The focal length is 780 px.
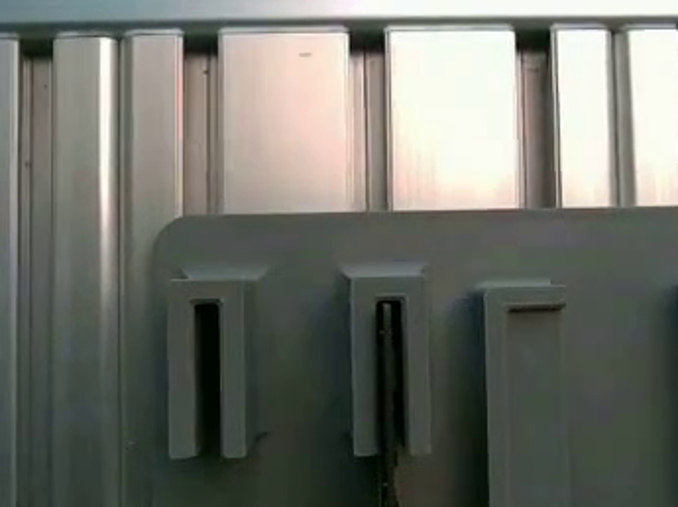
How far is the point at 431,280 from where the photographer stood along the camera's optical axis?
0.576 ft

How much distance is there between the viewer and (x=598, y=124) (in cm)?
18.4

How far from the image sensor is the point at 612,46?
187 mm

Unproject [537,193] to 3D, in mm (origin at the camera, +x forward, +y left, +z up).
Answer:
(185, -47, 14)

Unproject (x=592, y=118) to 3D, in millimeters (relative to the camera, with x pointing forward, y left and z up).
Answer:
(184, -60, 32)

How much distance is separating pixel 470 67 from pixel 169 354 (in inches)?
3.75

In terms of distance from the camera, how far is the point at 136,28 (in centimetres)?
18.3

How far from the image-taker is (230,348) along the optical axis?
0.503 feet

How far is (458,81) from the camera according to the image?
0.183 meters

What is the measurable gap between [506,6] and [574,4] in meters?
0.017

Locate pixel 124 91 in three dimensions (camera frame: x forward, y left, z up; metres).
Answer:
(0.183, 0.051, 0.038)

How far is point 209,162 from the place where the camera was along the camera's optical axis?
0.184 metres

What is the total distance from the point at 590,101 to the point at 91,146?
11.8cm

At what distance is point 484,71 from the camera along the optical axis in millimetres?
183

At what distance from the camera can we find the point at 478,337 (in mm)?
174

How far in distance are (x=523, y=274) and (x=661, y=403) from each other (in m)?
0.042

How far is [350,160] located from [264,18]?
0.039 m

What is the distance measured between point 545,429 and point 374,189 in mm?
66
